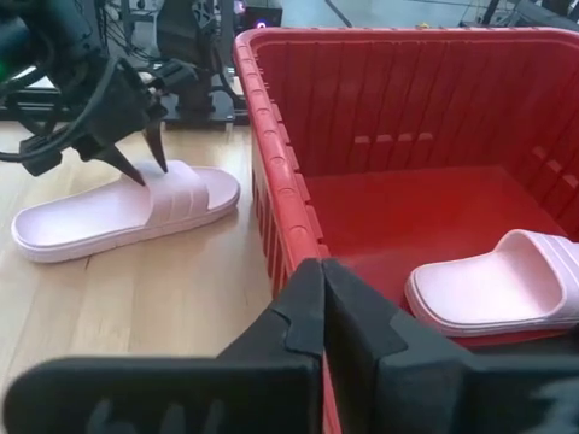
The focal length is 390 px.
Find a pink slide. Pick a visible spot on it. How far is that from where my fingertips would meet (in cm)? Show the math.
Where the fingertips would meet: at (325, 281), depth ≈ 10.9 cm
Pink slide: at (124, 212), depth ≈ 44.5 cm
Forward = object depth - fingertip depth = 44.5 - 10.9 = 33.6 cm
Right of the fingertips ≈ -19.5 cm
Down from the fingertips ≈ -2.1 cm
Total distance = √(forward² + right² + down²) = √(33.6² + (-19.5)² + (-2.1)²) = 38.9 cm
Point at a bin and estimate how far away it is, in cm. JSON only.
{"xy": [444, 138], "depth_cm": 57.2}
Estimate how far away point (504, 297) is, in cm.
40.5
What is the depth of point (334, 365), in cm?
8.8
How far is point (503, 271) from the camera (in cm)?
43.0
